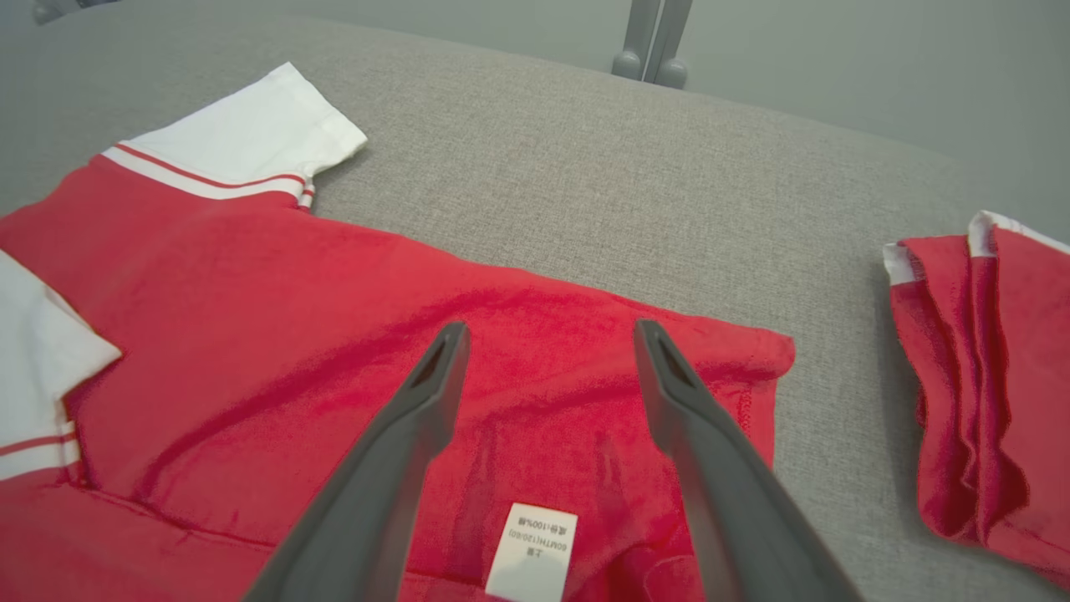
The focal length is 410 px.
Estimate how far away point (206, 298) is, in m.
0.199
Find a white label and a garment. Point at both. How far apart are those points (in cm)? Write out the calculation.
White label: pixel (531, 552), depth ≈ 14.6 cm
Garment: pixel (334, 334), depth ≈ 18.6 cm
Gap in the image plane ≈ 11.6 cm
Depth gap = 18.6 - 14.6 = 4.0 cm
Straight-line distance = √(gap in the image plane² + depth gap²) = √(11.6² + 4.0²) = 12.3 cm
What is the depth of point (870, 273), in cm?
23.5
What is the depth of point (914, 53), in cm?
48.2
